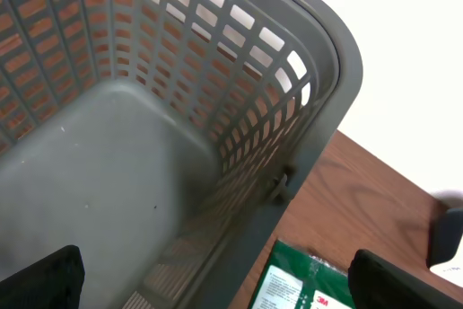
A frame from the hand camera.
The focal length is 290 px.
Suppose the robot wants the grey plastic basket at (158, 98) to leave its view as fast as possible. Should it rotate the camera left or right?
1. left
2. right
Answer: 2. right
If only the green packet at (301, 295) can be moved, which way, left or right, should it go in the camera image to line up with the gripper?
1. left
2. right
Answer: 1. left
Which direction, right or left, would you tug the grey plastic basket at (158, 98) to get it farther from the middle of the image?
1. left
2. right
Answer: 1. left
